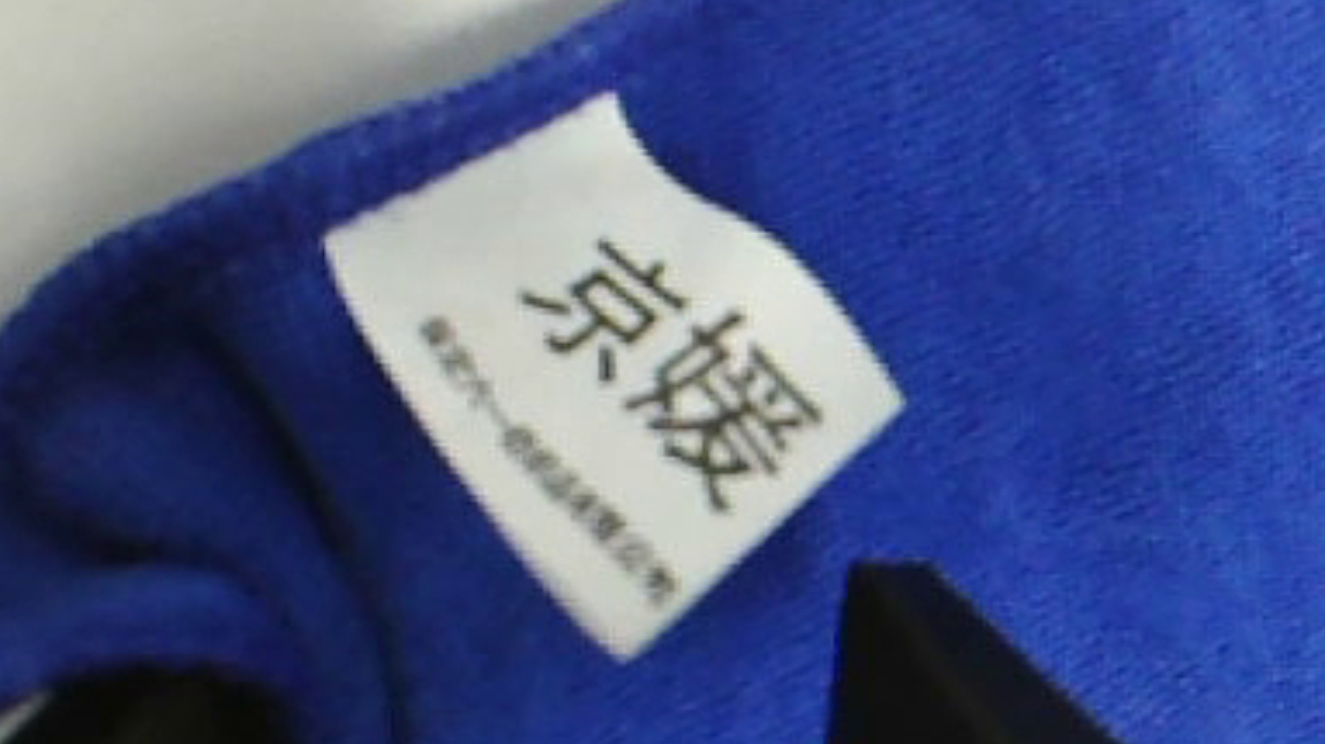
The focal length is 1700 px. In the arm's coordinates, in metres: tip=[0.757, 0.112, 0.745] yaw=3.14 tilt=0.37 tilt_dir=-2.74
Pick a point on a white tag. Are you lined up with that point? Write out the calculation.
White tag: pixel (638, 382)
Going straight down, the gripper lands at: (519, 673)
Offset right in the picture ≈ 0.006 m
Offset up in the picture ≈ 0.023 m
Picture right, in the arm's axes = (cos(yaw), sin(yaw)) = (cos(3.14), sin(3.14)) = (-1.000, 0.002)
Picture up, in the arm's axes = (-sin(yaw), cos(yaw)) = (-0.002, -1.000)
Move = offset right * picture right + offset up * picture up = 0.006 * (-1.000, 0.002) + 0.023 * (-0.002, -1.000) = (-0.006, -0.023) m
Goal = tip + move = (0.757, 0.112) + (-0.006, -0.023) = (0.751, 0.089) m
Distance to move = sqrt((-0.006)^2 + (-0.023)^2) = 0.024 m
Lined up (within 0.02 m)? 0.024 >= 0.02, so no
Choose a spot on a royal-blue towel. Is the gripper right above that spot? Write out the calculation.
Royal-blue towel: pixel (1202, 112)
Going straight down, the gripper lands at: (519, 673)
Offset right in the picture ≈ 0.061 m
Offset up in the picture ≈ 0.038 m
Picture right, in the arm's axes = (cos(yaw), sin(yaw)) = (cos(3.14), sin(3.14)) = (-1.000, 0.002)
Picture up, in the arm's axes = (-sin(yaw), cos(yaw)) = (-0.002, -1.000)
Move = offset right * picture right + offset up * picture up = 0.061 * (-1.000, 0.002) + 0.038 * (-0.002, -1.000) = (-0.061, -0.038) m
Goal = tip + move = (0.757, 0.112) + (-0.061, -0.038) = (0.696, 0.074) m
Distance to move = sqrt((-0.061)^2 + (-0.038)^2) = 0.072 m
Lined up (within 0.02 m)? 0.072 >= 0.02, so no
